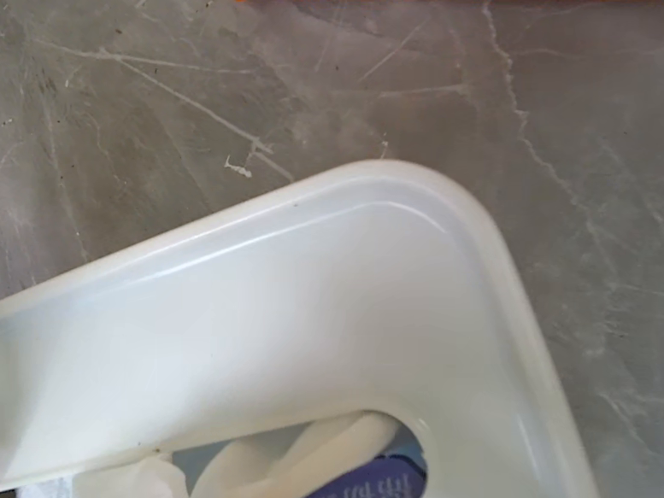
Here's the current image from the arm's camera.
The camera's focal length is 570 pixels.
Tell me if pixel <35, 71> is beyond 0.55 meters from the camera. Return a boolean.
false

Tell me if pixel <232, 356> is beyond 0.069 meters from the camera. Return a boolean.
true

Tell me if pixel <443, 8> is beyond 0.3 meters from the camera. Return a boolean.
false

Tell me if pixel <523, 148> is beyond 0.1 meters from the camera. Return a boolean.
true

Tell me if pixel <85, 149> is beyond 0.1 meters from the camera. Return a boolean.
true

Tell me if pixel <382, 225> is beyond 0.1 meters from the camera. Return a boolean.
true

